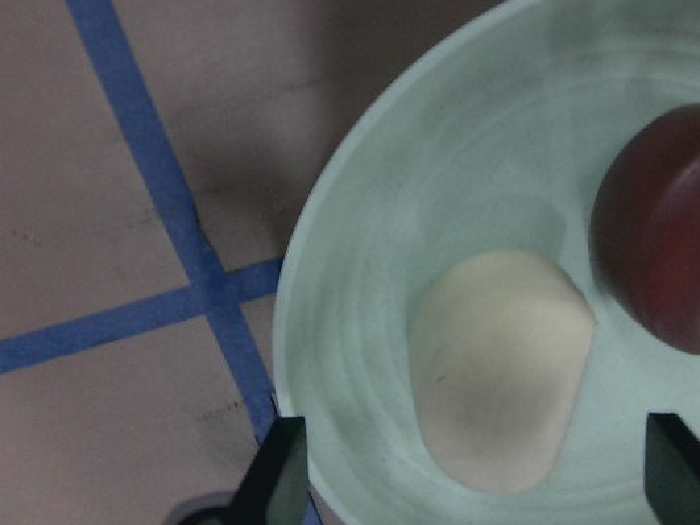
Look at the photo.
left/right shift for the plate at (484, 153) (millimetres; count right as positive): +4
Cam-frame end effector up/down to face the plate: up
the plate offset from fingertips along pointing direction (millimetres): 14
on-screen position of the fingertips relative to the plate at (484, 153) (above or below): below
